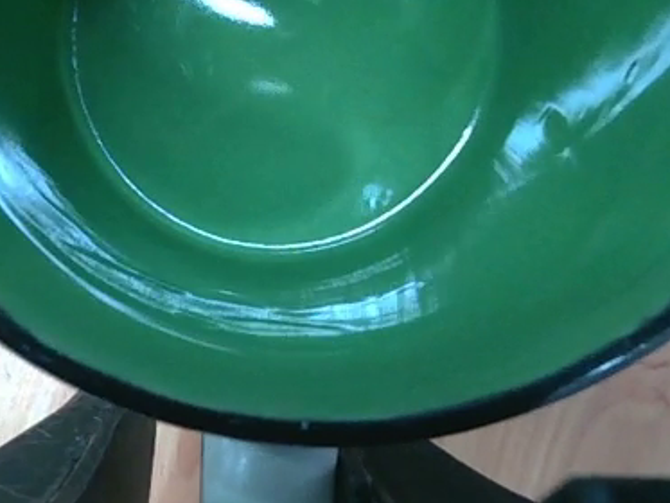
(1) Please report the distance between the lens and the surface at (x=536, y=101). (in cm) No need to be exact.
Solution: 13 cm.
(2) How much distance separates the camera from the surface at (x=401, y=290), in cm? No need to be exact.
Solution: 12 cm.
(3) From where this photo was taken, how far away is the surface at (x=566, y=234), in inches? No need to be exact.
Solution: 4 in.
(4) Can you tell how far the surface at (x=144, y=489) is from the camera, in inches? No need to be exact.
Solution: 5 in.
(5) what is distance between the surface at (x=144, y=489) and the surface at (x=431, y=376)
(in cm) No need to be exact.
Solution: 8 cm.
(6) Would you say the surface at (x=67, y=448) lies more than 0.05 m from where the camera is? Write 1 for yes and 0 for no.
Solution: 1
